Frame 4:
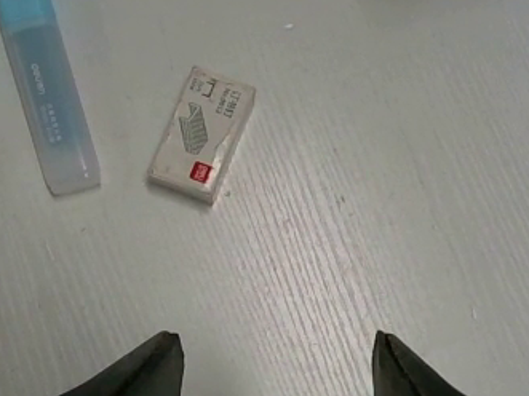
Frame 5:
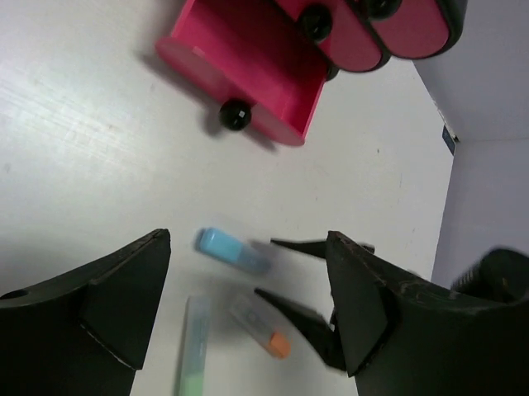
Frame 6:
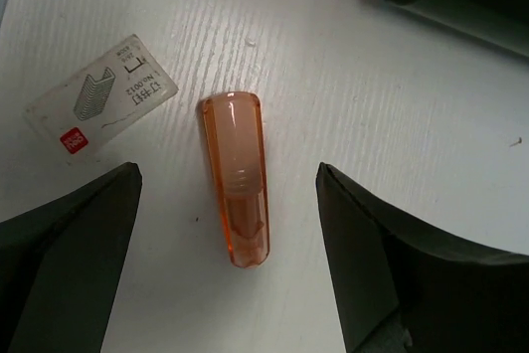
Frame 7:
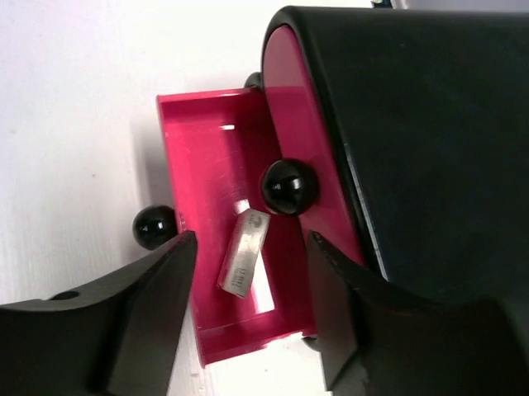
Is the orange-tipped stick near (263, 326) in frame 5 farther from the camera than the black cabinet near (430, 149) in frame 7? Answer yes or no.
yes

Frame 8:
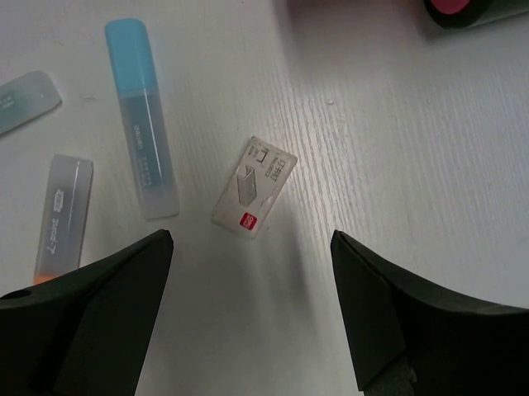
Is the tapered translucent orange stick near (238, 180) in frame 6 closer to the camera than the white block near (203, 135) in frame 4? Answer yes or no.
yes

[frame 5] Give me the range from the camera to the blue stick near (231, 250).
32.7 cm

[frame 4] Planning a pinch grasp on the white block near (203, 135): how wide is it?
3.0 cm

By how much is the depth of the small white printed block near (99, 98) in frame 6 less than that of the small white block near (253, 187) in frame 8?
3.2 cm

